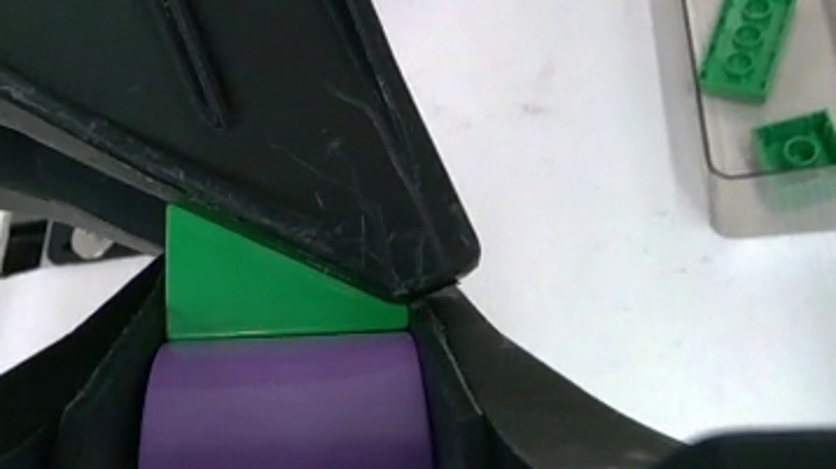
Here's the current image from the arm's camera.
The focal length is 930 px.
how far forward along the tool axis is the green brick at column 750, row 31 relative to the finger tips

For the fingertips to be even with the green brick at column 750, row 31, the arm must advance 24.4 cm.

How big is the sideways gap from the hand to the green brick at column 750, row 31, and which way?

The left-right offset of the green brick at column 750, row 31 with respect to the end effector is 20.6 cm right.

